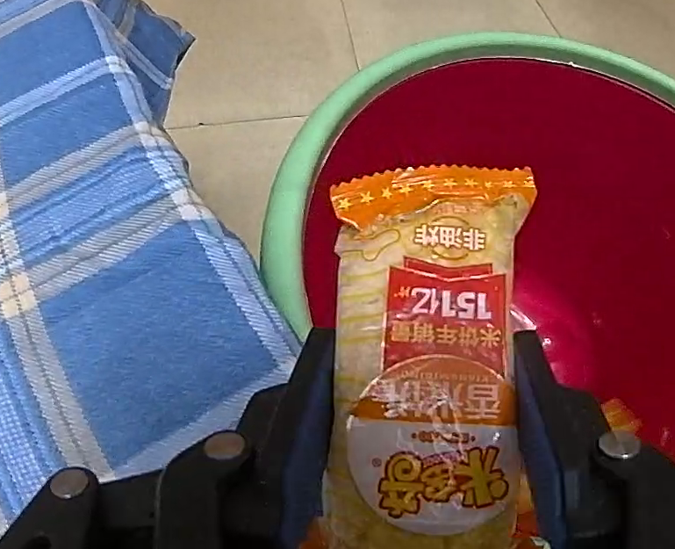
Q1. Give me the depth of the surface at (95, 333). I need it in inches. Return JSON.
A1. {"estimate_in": 5.7}

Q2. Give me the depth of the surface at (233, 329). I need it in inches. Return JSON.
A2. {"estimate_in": 5.8}

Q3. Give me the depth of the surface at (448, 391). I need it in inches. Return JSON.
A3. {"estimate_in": 4.0}

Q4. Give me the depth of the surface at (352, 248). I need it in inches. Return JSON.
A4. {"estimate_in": 4.6}

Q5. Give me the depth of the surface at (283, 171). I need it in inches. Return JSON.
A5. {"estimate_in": 7.5}

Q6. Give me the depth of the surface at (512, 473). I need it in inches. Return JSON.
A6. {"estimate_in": 3.8}

